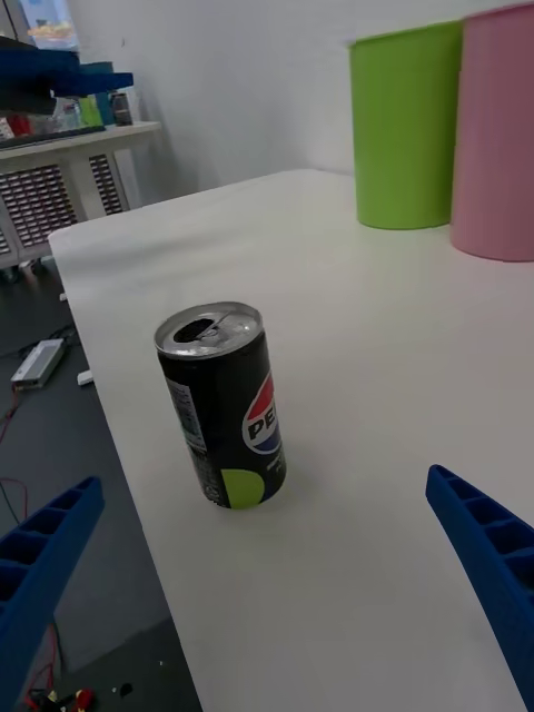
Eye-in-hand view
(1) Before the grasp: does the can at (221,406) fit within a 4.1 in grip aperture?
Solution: Yes
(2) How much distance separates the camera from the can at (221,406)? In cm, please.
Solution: The depth is 20.1 cm.
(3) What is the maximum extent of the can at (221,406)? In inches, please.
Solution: It measures roughly 4.4 in.
